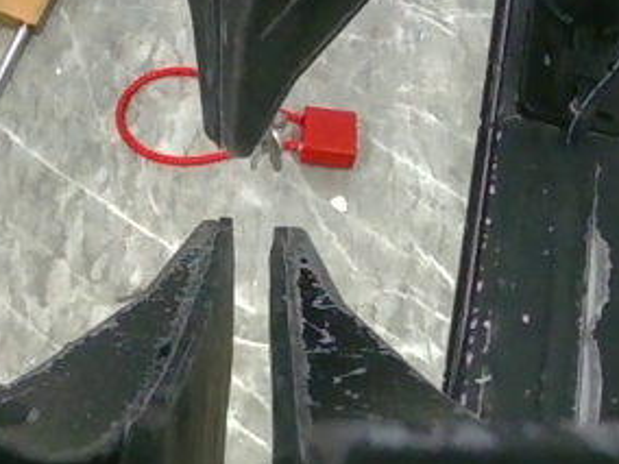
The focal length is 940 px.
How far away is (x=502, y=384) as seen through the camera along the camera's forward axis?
50.5cm

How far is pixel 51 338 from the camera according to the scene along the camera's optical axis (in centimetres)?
48.2

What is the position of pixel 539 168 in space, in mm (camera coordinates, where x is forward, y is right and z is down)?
(561, 137, -39)

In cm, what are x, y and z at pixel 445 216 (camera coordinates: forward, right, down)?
(54.2, 7.8, -1.0)

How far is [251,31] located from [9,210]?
299 millimetres

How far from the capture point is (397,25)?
1.951 ft

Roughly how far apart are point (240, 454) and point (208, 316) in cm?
37.9

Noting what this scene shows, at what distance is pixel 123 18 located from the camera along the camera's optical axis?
22.36 inches

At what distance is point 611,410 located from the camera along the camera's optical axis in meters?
0.504

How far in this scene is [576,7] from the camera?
0.574 m

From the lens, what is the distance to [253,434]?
0.477 metres

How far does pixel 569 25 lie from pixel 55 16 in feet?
1.050

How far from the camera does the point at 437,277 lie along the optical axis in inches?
20.72

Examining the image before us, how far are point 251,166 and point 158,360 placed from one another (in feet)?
1.480

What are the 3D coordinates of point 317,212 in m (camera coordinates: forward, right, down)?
(0.532, 0.004, -0.012)

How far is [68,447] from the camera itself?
0.066 meters
